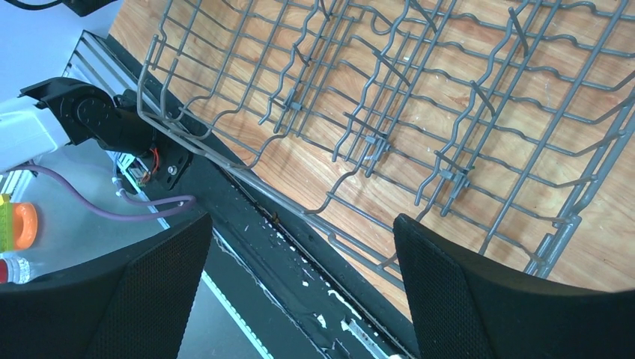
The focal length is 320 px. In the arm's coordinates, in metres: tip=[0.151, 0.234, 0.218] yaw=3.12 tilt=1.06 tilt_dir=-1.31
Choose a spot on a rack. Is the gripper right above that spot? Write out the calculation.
Rack: at (411, 37)
Where the gripper would land: (397, 220)
Error right in the image ~ 0.023 m
Error up in the image ~ 0.191 m
Image right, in the arm's axes = (cos(yaw), sin(yaw)) = (cos(3.12), sin(3.12)) = (-1.000, 0.022)
Image up, in the arm's axes = (-sin(yaw), cos(yaw)) = (-0.022, -1.000)
Move = error right * image right + error up * image up = 0.023 * (-1.000, 0.022) + 0.191 * (-0.022, -1.000) = (-0.027, -0.190) m
Goal = tip + move = (0.151, 0.234) + (-0.027, -0.190) = (0.124, 0.044) m
Length of the move = sqrt((-0.027)**2 + (-0.190)**2) = 0.192 m
Lined up (within 0.02 m)? 0.192 >= 0.02, so no
